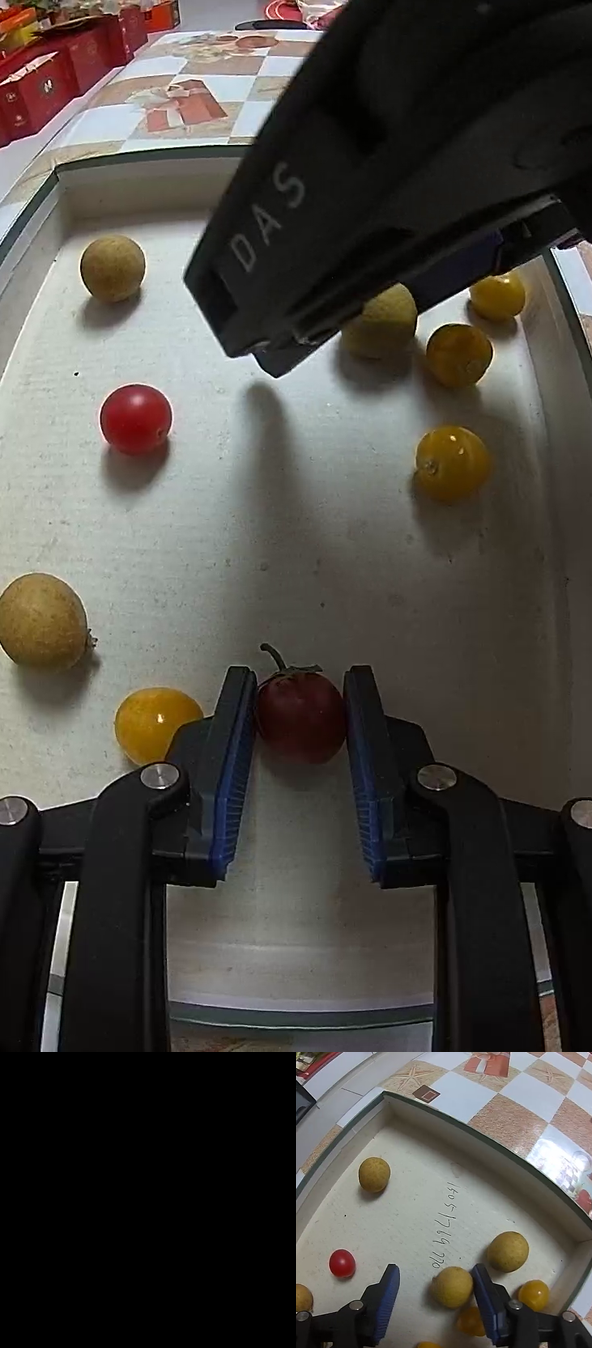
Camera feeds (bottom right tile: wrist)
**Question:** Any idea how wide the tan longan at column 451, row 1291 is?
**Answer:** around 1.0 in

**Question:** The tan longan at column 451, row 1291 — depth?
**Answer:** around 4.1 in

**Question:** Length of the straight line joining the red tomato at column 342, row 1263 and the tan longan at column 451, row 1291?
**Answer:** around 3.2 in

